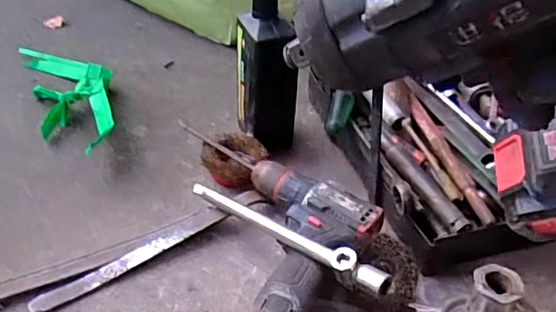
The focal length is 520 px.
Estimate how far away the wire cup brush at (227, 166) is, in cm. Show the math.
Edge pixels: (200, 155), (269, 155)
Real size across the view ≈ 8.4 cm
Size in the image = 269 − 200 = 69 px
Depth = focal length × real size / size in the image = 520 × 8.4 / 69 = 63.3 cm
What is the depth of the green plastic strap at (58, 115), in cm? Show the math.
Edge pixels: (86, 62), (86, 154)
Real size across the view ≈ 12.4 cm
Size in the image = 154 − 62 = 92 px
Depth = focal length × real size / size in the image = 520 × 12.4 / 92 = 70.1 cm
